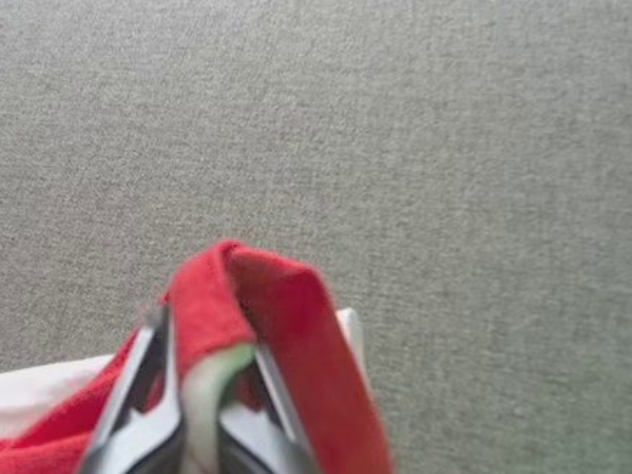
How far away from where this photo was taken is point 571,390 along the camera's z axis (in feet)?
0.51

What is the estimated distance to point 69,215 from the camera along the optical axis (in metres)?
0.18

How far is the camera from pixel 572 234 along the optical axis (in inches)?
6.77

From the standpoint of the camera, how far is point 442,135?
0.19 meters

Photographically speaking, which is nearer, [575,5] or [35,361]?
[35,361]

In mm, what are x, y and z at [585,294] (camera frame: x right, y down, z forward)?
(57, 12, 165)

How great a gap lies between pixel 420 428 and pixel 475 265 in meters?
0.04

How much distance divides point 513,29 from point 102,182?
0.395ft

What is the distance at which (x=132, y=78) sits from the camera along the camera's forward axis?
0.681 feet

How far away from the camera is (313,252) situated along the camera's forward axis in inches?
6.82

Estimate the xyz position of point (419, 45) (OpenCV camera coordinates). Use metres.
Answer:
(0.028, -0.054, 0.204)

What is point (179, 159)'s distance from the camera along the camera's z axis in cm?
19.0

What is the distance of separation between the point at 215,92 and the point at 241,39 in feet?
0.07

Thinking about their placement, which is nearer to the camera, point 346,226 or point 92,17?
point 346,226

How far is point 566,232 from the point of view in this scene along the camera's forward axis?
0.17 m

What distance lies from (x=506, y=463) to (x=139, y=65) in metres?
0.15

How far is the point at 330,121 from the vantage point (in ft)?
0.63

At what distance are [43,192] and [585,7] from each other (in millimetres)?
158

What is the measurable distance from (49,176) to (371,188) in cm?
8.9

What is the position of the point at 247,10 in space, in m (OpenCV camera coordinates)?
(-0.021, -0.071, 0.218)

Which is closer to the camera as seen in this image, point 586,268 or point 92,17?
point 586,268
